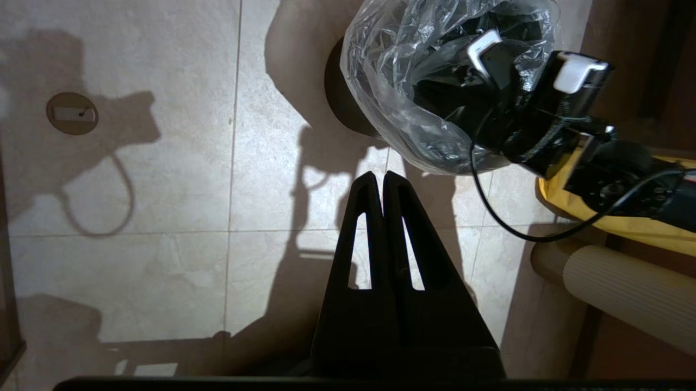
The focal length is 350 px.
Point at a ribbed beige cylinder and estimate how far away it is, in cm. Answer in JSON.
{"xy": [625, 291], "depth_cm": 78.5}
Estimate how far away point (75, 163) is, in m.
0.520
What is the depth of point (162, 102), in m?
0.547
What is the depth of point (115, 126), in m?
0.530
